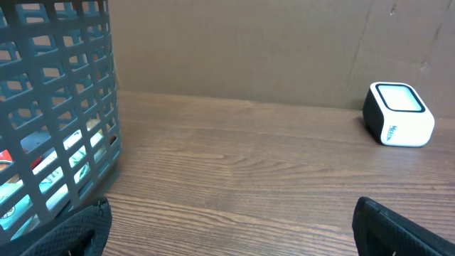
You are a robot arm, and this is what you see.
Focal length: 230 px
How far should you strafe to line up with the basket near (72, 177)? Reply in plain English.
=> 160 millimetres to the left, more or less.
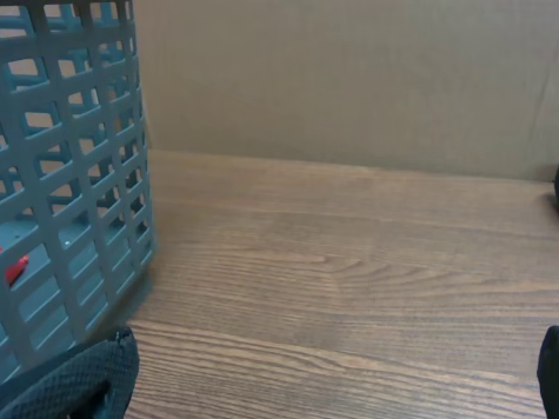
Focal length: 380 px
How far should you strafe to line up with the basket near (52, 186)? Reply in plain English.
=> 152 millimetres to the left, more or less.
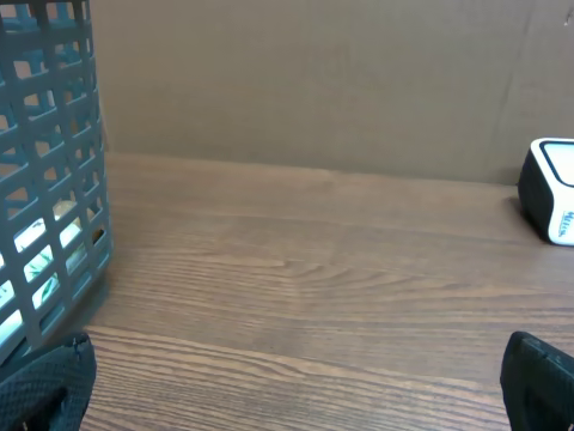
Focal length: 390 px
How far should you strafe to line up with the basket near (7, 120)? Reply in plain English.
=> 156 millimetres to the left, more or less.
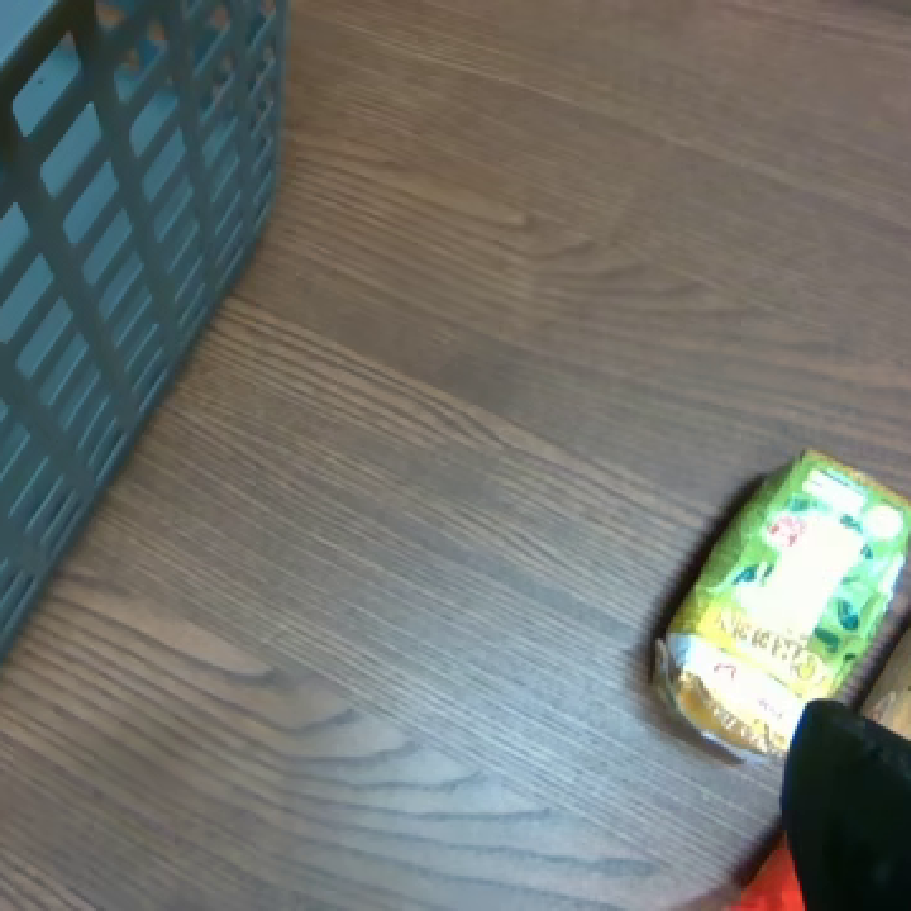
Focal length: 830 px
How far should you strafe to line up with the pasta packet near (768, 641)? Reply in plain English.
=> 181 millimetres to the right, more or less.
